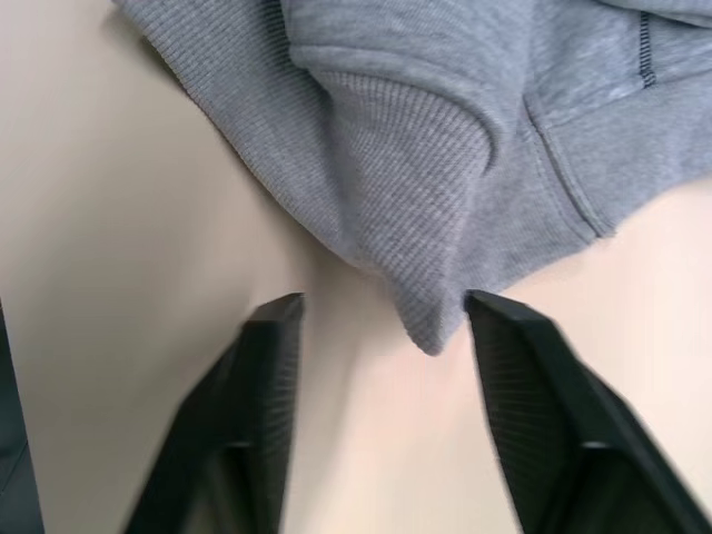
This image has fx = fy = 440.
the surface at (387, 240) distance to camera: 9 centimetres
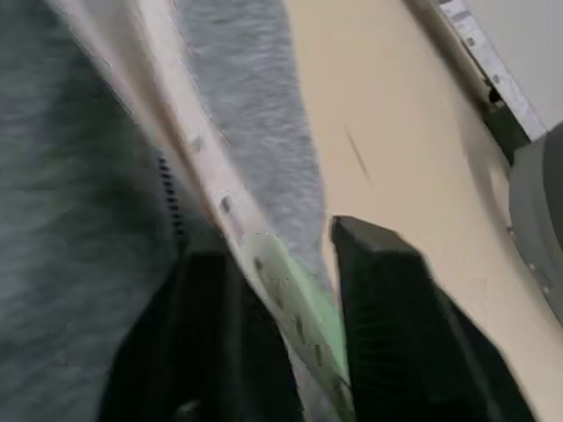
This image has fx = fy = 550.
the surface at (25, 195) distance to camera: 9 centimetres
